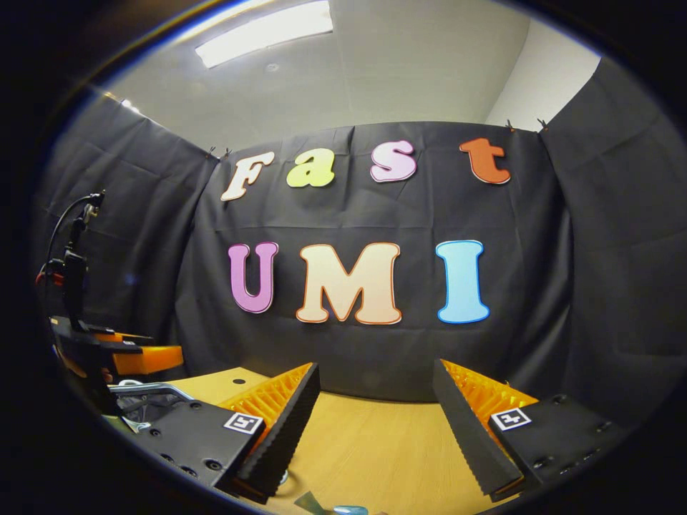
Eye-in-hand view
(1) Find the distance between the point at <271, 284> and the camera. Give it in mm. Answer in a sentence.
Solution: The camera is 842mm from the point at <271, 284>.
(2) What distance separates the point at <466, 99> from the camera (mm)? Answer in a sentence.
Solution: That's 1427mm.
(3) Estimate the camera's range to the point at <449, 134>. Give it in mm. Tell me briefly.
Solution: Approximately 817mm.
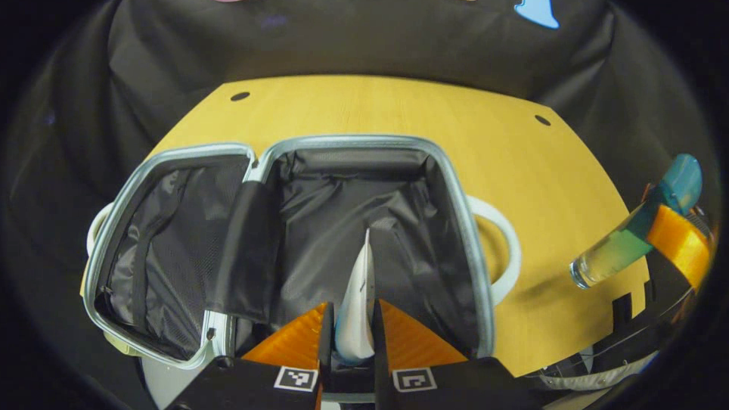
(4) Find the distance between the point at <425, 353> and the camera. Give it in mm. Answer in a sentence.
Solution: The camera is 81mm from the point at <425, 353>.
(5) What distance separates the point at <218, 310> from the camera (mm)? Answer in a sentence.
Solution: That's 149mm.
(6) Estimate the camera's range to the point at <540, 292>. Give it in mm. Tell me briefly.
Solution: Approximately 236mm.
